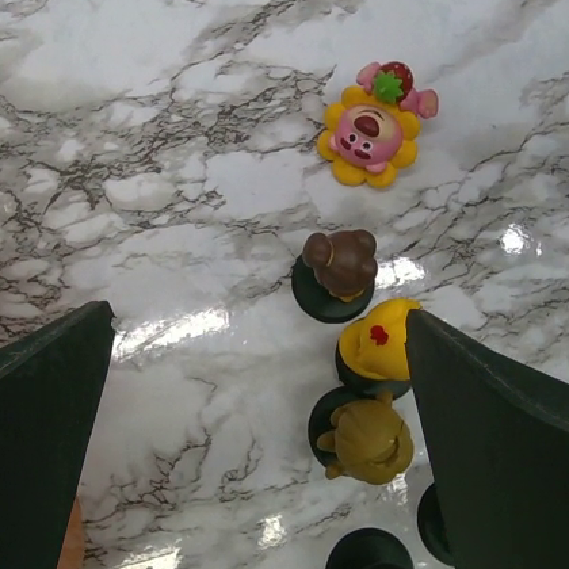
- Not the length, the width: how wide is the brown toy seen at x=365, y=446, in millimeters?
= 36
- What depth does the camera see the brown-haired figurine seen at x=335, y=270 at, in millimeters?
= 250
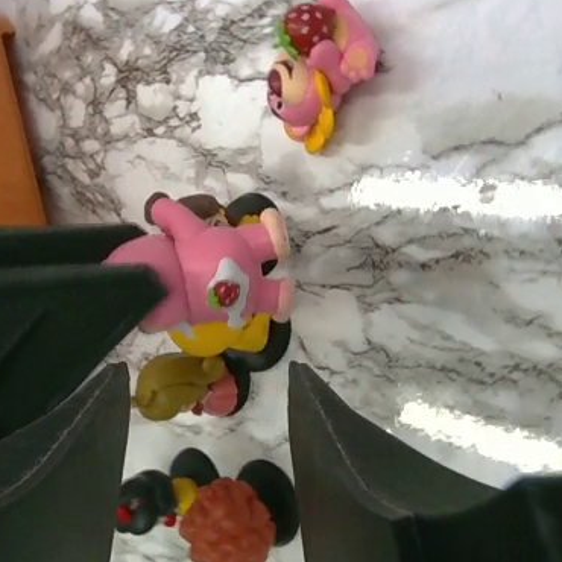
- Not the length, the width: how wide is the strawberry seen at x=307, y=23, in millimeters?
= 24
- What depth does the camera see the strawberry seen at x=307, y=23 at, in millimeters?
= 240
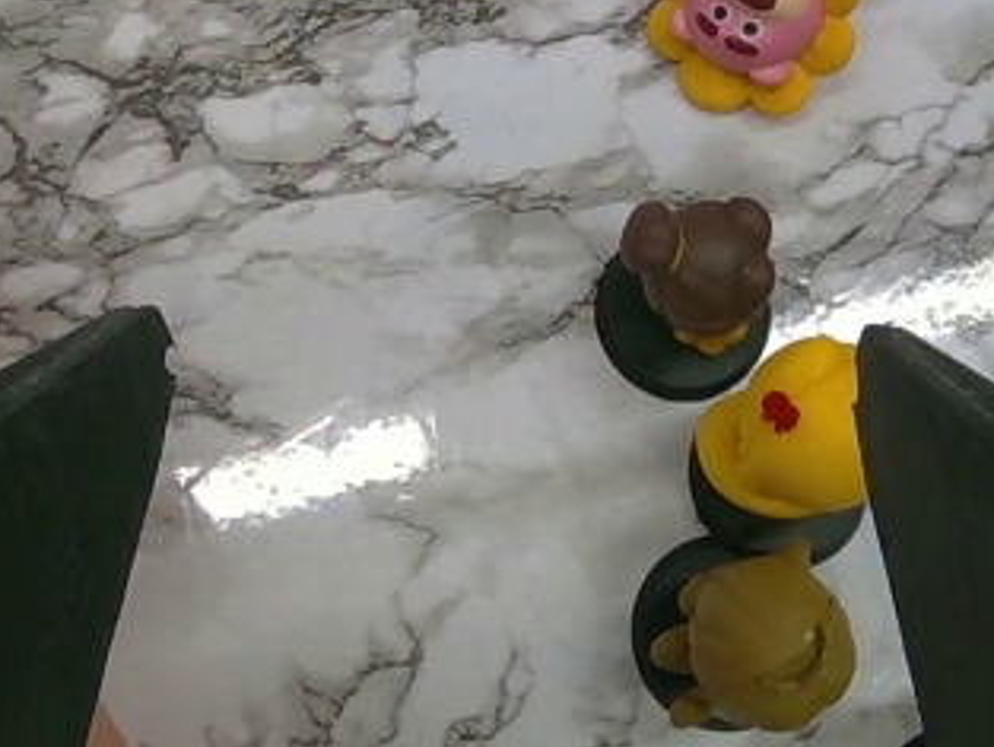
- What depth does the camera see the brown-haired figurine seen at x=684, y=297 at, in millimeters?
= 285
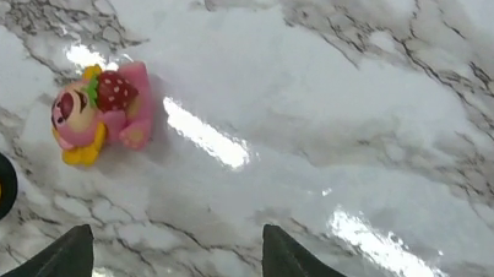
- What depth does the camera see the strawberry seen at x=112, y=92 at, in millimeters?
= 233
